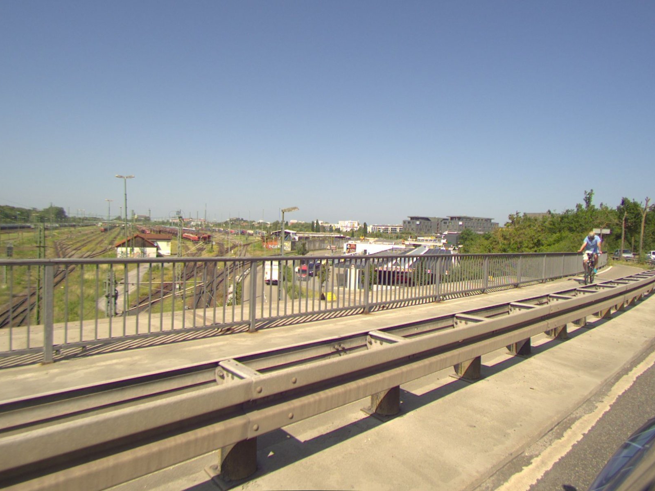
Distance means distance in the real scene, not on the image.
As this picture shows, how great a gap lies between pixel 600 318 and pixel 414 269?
3.39m

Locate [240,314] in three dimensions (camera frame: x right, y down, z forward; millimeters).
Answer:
(-8678, 6638, 40121)

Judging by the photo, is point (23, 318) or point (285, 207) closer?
point (285, 207)

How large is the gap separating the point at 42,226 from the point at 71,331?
33.2ft

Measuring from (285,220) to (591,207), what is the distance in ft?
203

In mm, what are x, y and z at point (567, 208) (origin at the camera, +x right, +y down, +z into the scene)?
(43034, -6433, 74722)

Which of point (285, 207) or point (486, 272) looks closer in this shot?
point (486, 272)

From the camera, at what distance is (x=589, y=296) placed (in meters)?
5.67

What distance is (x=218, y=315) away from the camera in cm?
4387

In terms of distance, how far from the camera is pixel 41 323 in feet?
102

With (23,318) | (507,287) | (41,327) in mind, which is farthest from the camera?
(23,318)

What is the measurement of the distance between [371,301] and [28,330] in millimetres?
37953

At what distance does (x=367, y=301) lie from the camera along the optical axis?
26.6 feet

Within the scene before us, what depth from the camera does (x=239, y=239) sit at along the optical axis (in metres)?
76.0

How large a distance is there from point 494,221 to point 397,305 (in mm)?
27020

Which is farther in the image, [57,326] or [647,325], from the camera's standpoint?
[57,326]

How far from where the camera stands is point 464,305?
8.34 m

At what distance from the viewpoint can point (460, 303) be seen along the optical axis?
8.57 m

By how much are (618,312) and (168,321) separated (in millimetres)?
39015

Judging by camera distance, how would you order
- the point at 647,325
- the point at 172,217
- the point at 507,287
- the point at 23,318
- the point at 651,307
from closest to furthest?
the point at 647,325 < the point at 651,307 < the point at 507,287 < the point at 23,318 < the point at 172,217

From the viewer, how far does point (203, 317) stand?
141 ft

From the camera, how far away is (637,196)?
72702mm

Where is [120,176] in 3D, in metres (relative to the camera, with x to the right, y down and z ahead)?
(-13.40, -4.27, 25.74)
